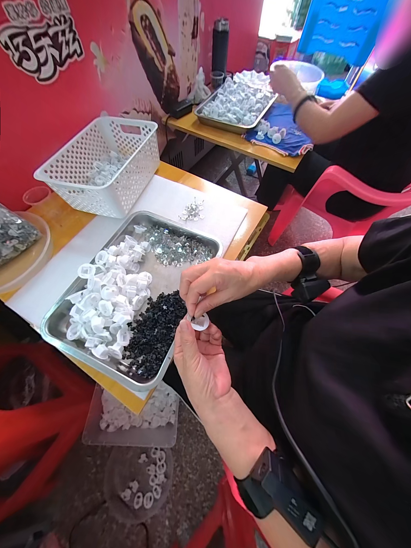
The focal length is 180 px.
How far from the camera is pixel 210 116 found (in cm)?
67.7

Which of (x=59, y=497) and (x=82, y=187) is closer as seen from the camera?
(x=82, y=187)

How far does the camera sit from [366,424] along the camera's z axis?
0.524 feet

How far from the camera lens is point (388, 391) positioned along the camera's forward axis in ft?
0.509

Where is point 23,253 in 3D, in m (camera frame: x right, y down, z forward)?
(-0.485, -0.058, 0.476)

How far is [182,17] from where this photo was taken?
1.907 feet

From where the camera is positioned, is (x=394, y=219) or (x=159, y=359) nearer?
(x=394, y=219)

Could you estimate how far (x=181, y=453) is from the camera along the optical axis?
2.356ft

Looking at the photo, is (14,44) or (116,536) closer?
(14,44)

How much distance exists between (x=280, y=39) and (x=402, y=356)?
1207 mm

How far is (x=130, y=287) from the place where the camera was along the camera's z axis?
15.64 inches

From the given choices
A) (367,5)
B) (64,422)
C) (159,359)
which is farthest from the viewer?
(367,5)

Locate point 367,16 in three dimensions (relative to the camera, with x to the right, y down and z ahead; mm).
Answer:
(623, -992, 669)

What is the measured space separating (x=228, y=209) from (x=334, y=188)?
459 millimetres

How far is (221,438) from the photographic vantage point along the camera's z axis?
229 mm

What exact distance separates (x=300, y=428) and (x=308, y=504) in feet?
0.204

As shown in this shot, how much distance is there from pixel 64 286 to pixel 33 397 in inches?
29.22

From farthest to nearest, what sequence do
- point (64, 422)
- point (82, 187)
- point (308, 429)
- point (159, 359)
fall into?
point (64, 422), point (82, 187), point (159, 359), point (308, 429)

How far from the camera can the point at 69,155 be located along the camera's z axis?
503mm

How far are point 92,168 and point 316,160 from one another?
901 mm

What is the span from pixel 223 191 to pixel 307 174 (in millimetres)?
556

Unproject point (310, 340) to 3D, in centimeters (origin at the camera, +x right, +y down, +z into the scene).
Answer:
(14.3, 8.9, 24.6)

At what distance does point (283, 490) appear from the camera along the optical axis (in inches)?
7.15
